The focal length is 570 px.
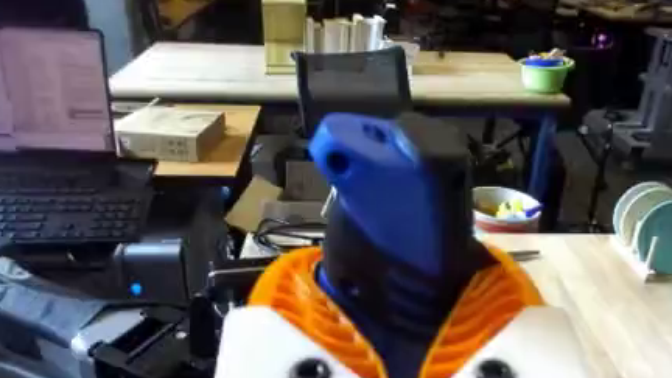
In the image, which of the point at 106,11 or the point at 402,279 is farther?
the point at 106,11

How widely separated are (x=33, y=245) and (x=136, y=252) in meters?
0.141

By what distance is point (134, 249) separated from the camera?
3.095 feet

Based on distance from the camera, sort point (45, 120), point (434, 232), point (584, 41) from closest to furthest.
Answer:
point (434, 232) → point (45, 120) → point (584, 41)

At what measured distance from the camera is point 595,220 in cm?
245.3

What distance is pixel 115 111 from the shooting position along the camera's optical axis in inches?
63.78

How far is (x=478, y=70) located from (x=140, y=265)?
1.745 meters

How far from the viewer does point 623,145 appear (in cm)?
316.9

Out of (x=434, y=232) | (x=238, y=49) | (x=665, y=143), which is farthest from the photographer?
(x=665, y=143)

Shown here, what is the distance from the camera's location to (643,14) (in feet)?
11.336

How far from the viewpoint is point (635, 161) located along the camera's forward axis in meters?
3.096

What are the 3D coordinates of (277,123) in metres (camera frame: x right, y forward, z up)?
(-0.183, 1.868, 0.209)

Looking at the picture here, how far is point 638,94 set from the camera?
3.780 meters

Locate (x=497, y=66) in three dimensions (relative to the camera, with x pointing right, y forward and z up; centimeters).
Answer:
(69.8, 242.8, 53.3)

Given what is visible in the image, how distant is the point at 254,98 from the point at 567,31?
9.901 feet

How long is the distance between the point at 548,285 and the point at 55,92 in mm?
906

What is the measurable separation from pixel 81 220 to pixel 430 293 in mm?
891

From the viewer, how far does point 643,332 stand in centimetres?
67.9

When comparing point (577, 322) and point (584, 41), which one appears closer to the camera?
point (577, 322)

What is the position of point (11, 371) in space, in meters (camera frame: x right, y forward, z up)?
(-0.252, 0.470, -0.143)

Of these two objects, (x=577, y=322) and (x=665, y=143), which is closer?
(x=577, y=322)

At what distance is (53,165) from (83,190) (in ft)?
0.421

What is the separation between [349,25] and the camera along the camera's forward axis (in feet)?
7.130
